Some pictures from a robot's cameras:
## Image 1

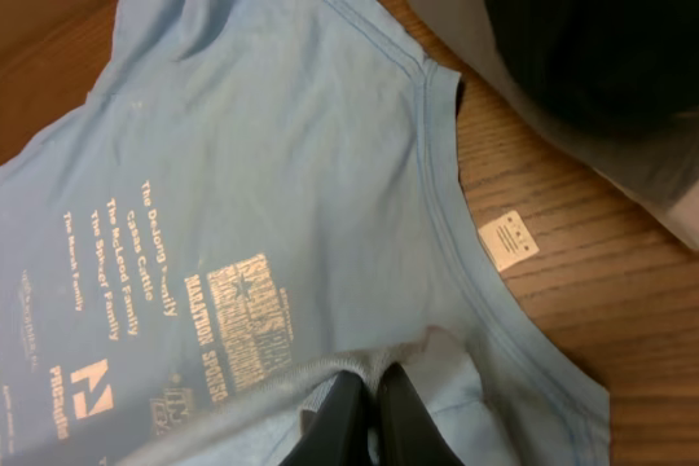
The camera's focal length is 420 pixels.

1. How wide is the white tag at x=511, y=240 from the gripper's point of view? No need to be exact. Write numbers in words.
Twenty-three millimetres.
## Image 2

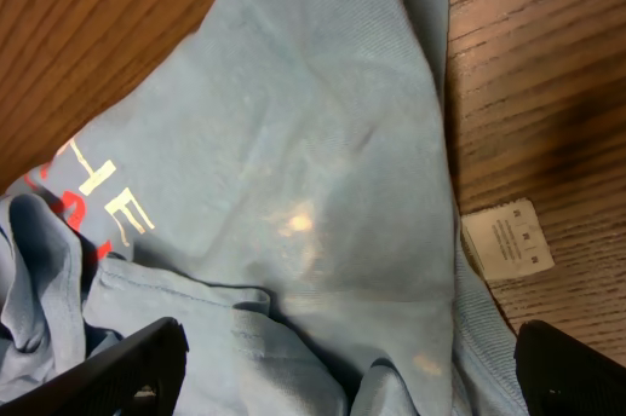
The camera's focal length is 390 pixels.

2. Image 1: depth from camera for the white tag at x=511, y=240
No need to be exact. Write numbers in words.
Two hundred twenty-four millimetres.
